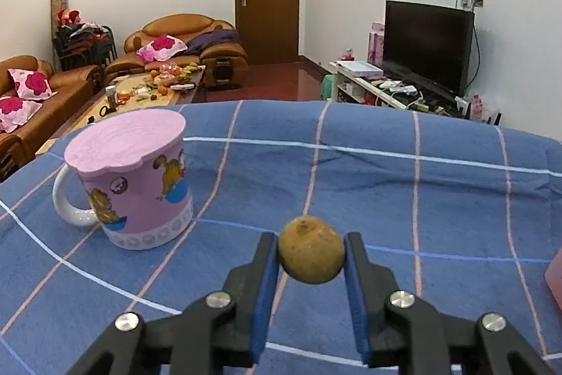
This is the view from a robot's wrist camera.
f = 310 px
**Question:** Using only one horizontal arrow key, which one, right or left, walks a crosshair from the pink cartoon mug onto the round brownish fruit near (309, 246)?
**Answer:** right

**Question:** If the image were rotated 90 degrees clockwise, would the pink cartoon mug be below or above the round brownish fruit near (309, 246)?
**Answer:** above

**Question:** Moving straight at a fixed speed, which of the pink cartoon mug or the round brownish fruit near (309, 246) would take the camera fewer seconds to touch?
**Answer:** the round brownish fruit

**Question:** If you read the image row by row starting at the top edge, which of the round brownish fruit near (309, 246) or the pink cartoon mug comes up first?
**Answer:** the pink cartoon mug

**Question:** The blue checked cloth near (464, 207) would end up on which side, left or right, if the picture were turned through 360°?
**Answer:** right

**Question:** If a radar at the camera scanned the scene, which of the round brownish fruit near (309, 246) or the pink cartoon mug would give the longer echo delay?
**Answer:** the pink cartoon mug

